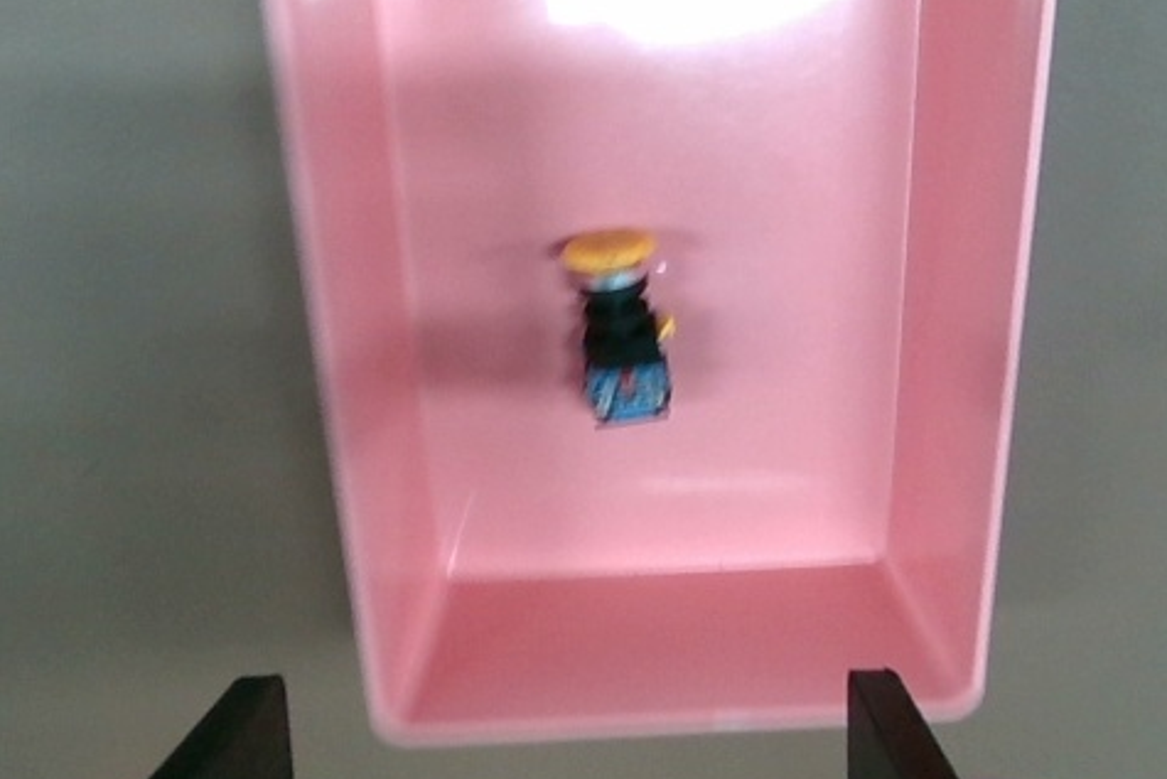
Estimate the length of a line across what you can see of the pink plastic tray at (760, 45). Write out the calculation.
True span ≈ 24.4 cm
Edges: (307, 291), (1024, 270)
Span in pixels = sqrt((1024 - 307)^2 + (291 - 270)^2) = 717 px
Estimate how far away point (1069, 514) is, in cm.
46.0
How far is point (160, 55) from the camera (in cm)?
38.1
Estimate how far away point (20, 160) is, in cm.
39.3
